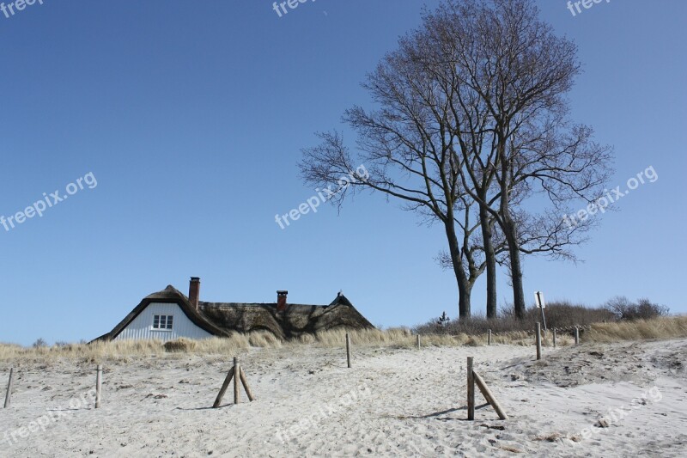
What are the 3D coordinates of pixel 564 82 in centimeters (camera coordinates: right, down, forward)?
(938, -623, 2384)

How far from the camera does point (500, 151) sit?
25.9m

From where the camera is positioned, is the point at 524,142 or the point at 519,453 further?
the point at 524,142

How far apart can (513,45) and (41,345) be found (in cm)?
2707

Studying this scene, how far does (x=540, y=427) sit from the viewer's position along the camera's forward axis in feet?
31.0

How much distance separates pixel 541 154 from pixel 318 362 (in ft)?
48.4

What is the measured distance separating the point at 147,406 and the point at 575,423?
10272mm

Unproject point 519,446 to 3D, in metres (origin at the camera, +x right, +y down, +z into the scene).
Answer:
(2.67, 3.29, 8.52)

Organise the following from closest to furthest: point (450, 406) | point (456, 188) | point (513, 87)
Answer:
1. point (450, 406)
2. point (513, 87)
3. point (456, 188)

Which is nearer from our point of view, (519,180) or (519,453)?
(519,453)

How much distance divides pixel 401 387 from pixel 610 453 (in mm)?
6765

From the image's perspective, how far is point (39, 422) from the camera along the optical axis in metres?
13.6

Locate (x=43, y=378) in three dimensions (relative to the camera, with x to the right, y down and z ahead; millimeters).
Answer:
(-10150, 5053, 19016)

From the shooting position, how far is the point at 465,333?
22859 mm

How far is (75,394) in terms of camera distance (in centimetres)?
1670

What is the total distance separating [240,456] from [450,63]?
20490 mm

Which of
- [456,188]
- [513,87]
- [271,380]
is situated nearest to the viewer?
[271,380]

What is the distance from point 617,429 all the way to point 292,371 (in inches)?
404

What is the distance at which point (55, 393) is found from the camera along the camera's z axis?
16984 mm

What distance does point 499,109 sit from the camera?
25.3 m

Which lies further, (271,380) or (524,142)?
(524,142)

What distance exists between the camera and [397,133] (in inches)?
1150

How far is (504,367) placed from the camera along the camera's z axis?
50.1 feet
